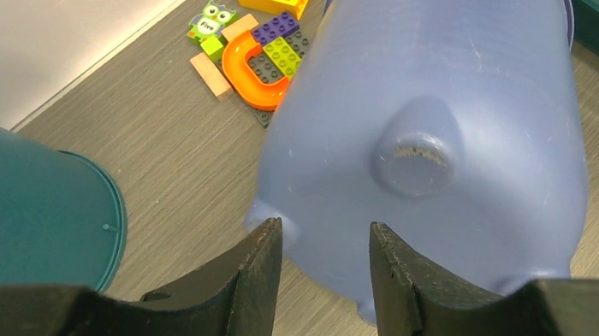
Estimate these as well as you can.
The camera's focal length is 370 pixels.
<question>Right or left: which way to slide the gripper toward the teal container at (46,209)? Answer in JSON.</question>
<answer>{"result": "left"}</answer>
<question>Looking at the image, does the large blue plastic container at (467,175) sit to the right of the end effector? Answer in JSON.</question>
<answer>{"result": true}</answer>
<question>Would the gripper still be short of the teal container at (46,209) after advancing 30 cm in the direction it points? Answer in JSON.</question>
<answer>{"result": false}</answer>
<question>Along the direction of approach, how far does the large blue plastic container at (467,175) lie ahead of the tips, in cm? Answer in JSON.</question>
<answer>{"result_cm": 3.2}</answer>
